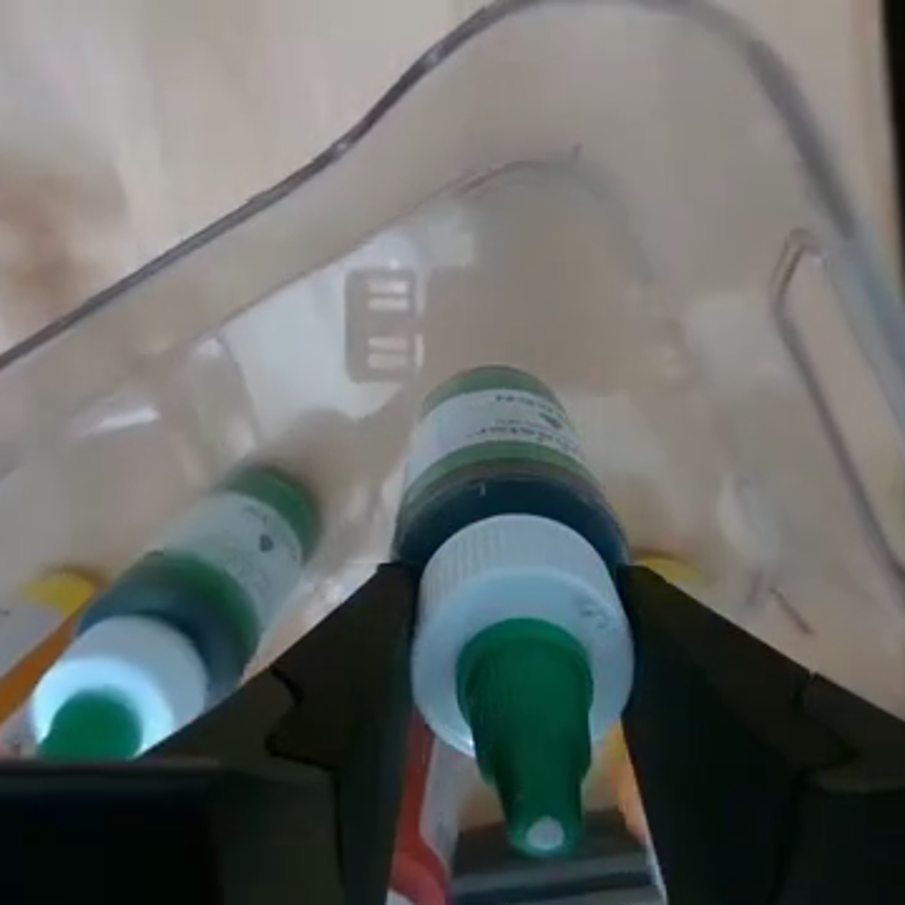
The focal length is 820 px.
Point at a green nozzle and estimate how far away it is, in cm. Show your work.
Position in the image: (521, 662)
Endpoints: (473, 737), (589, 737)
Span in the image = 589 − 473 = 116 px
Real span ≈ 1.1 cm
Distance = focal length × real span ÷ span in the image = 820 × 1.1 ÷ 116 = 7.8 cm
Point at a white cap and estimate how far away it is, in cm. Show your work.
Position in the image: (131, 657)
Endpoints: (45, 672), (205, 691)
Span in the image = √((205 − 45)² + (691 − 672)²) = 161 px
Real span ≈ 2.8 cm
Distance = focal length × real span ÷ span in the image = 820 × 2.8 ÷ 161 = 14.3 cm
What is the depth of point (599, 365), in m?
0.22
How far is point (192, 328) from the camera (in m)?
0.22
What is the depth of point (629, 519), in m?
0.23
